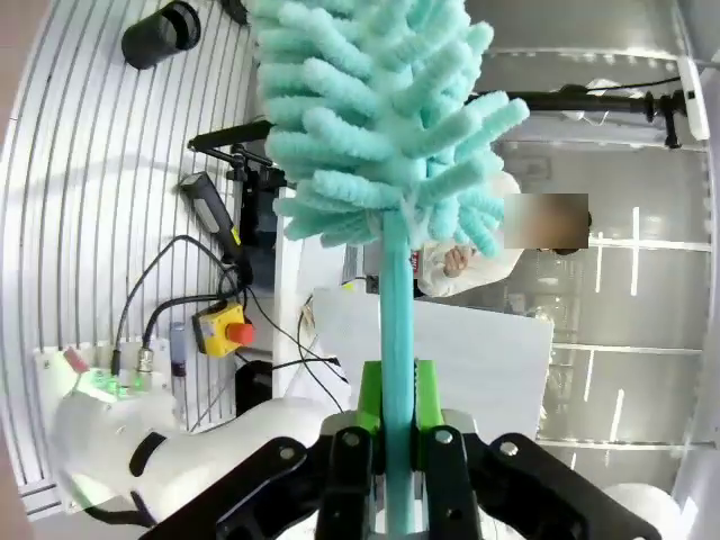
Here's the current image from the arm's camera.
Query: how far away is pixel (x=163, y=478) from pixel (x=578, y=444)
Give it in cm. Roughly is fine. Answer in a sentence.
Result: The real-world distance between pixel (x=578, y=444) and pixel (x=163, y=478) is approximately 258 centimeters.
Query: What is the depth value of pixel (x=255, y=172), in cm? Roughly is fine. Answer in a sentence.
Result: Seen from the camera, pixel (x=255, y=172) lies at a depth of 72 centimeters.
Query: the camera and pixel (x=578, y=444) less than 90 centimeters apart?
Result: Nope.
